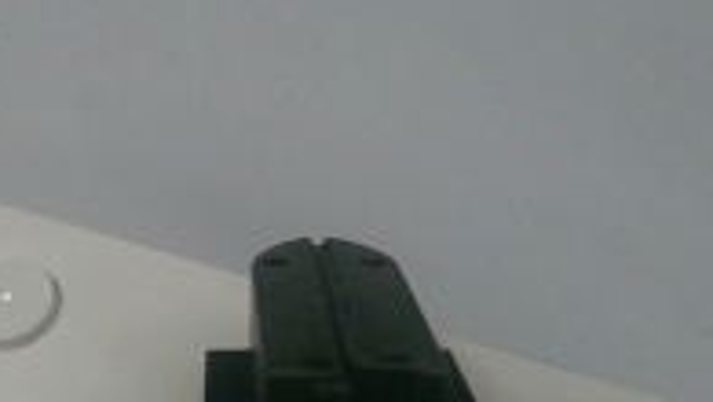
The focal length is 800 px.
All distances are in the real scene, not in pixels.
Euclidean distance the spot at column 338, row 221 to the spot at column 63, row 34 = 0.09 m
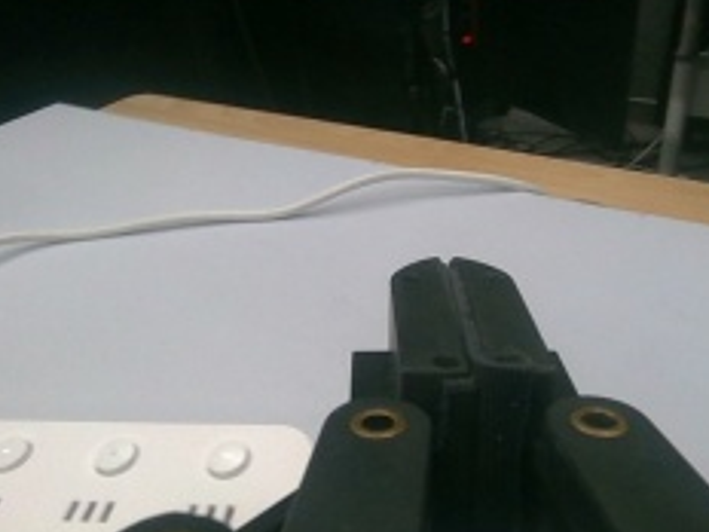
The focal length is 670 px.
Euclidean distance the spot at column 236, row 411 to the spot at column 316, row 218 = 0.18 m
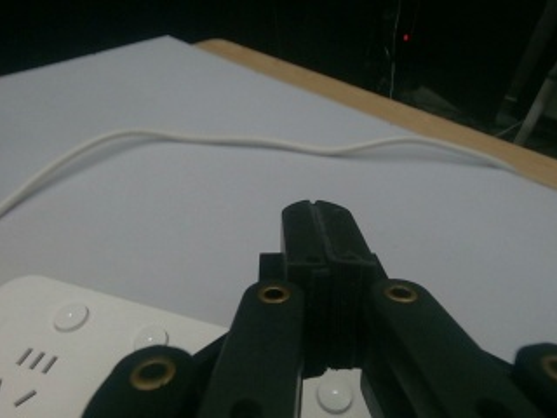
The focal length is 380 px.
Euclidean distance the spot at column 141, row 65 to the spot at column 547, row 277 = 0.50 m
